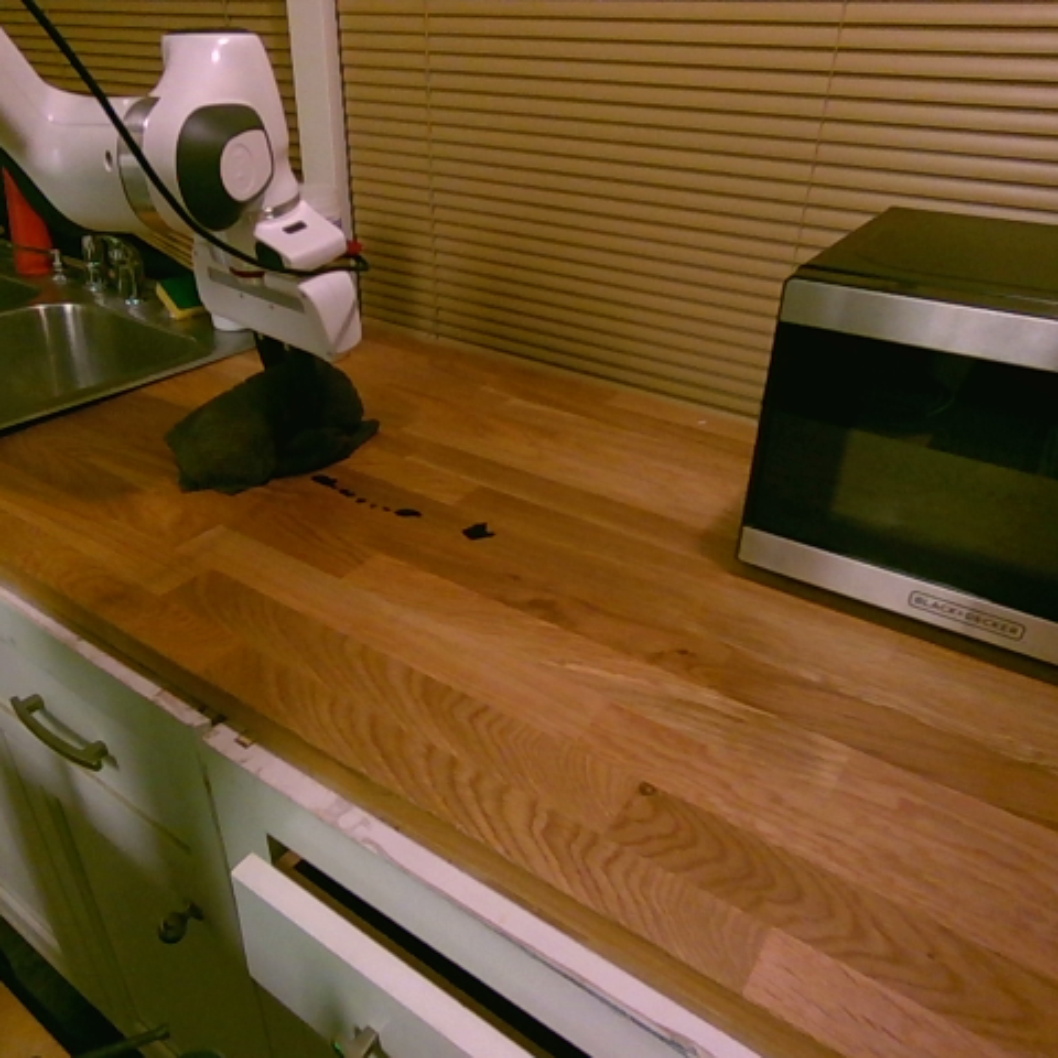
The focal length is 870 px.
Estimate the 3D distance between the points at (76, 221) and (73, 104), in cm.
8.0
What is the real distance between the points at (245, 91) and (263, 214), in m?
0.093
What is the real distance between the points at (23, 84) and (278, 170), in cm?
18.9
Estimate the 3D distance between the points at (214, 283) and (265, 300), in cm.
7.8
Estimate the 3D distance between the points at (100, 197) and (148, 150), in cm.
5.7
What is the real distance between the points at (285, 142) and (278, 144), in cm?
1.1
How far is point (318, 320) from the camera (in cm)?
72.9
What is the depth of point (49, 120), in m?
0.615
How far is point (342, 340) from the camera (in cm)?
74.8
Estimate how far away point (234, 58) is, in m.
0.643
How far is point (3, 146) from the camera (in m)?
0.601
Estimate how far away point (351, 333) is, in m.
0.753
